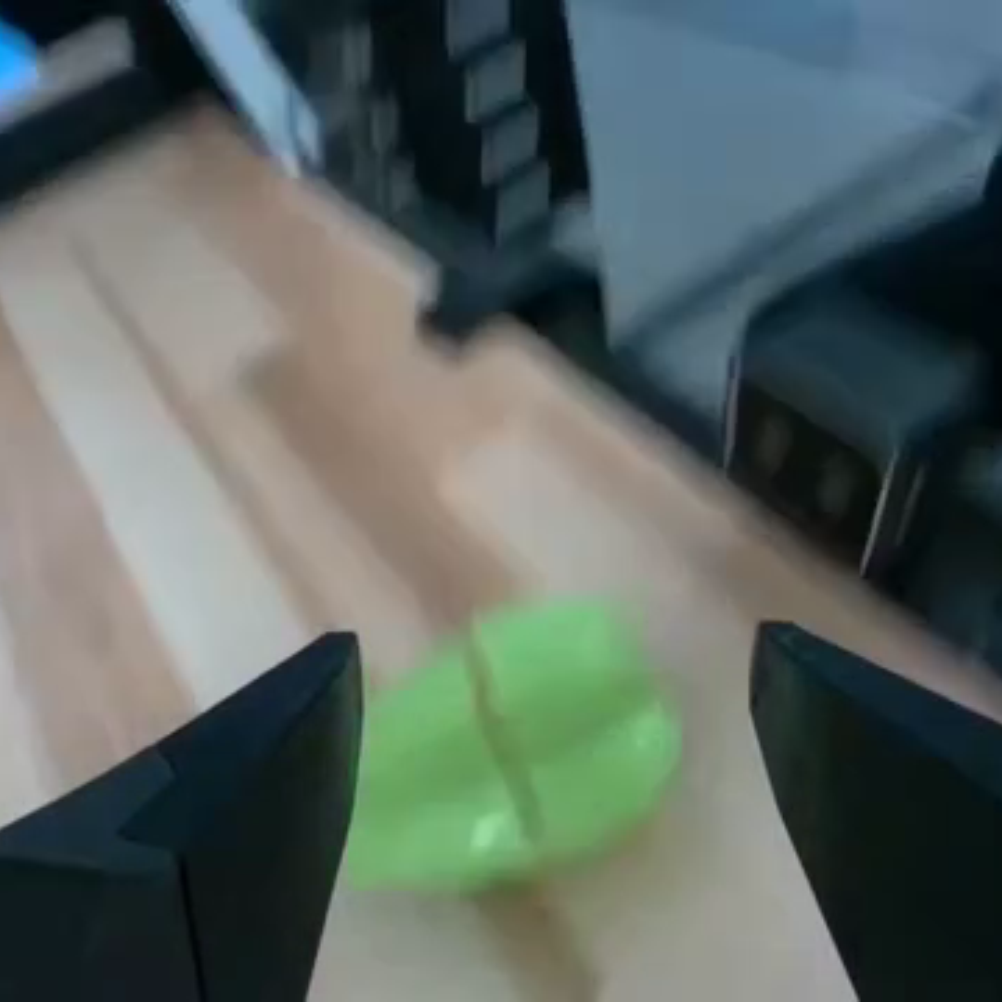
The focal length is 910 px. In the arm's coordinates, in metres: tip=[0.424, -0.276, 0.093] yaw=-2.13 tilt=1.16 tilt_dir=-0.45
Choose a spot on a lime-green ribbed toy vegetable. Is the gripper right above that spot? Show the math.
Lime-green ribbed toy vegetable: at (524, 736)
Where the gripper would land: (637, 958)
Error right in the picture ≈ -0.013 m
Error up in the picture ≈ 0.026 m
Picture right, in the arm's axes = (cos(yaw), sin(yaw)) = (cos(-2.13), sin(-2.13)) = (-0.531, -0.848)
Picture up, in the arm's axes = (-sin(yaw), cos(yaw)) = (0.848, -0.531)
Move = error right × picture right + error up × picture up = -0.013 × (-0.531, -0.848) + 0.026 × (0.848, -0.531) = (0.029, -0.003) m
Goal = tip + move = (0.424, -0.276) + (0.029, -0.003) = (0.453, -0.279) m
Distance to move = √(0.029² + (-0.003)²) = 0.029 m
Lined up (within 0.02 m)? 0.029 ≥ 0.02, so no
